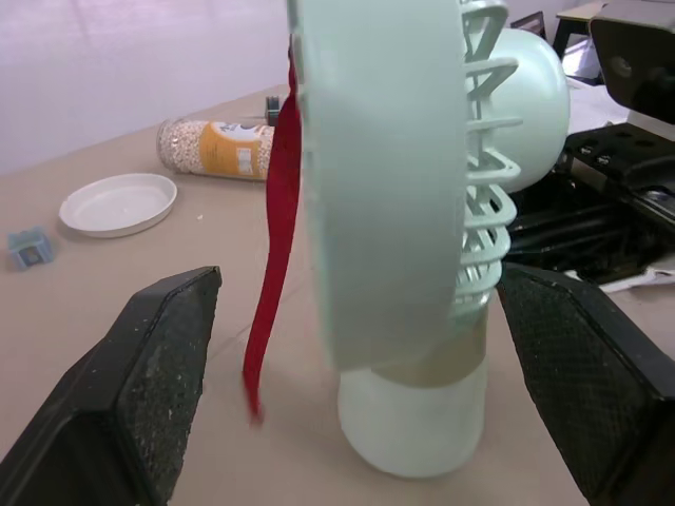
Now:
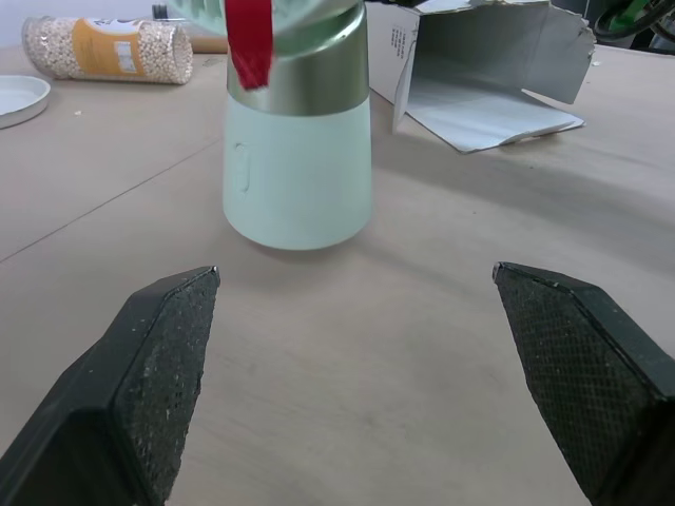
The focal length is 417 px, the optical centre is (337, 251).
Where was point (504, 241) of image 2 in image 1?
hidden
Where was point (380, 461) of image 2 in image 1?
out of view
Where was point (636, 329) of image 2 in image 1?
on the gripper
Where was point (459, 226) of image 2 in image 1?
hidden
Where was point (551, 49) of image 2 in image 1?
hidden
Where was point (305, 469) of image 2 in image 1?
out of view
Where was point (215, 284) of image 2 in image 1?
on the gripper
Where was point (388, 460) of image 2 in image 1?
out of view
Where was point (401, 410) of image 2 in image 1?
out of view
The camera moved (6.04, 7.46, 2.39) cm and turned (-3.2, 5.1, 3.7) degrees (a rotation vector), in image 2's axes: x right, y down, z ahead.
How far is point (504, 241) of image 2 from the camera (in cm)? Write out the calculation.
In image 1: hidden, so can't triangulate
Depth ≈ 24.6 cm
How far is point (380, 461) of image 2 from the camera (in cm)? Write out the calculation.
In image 1: out of view, so can't triangulate
Depth ≈ 14.6 cm
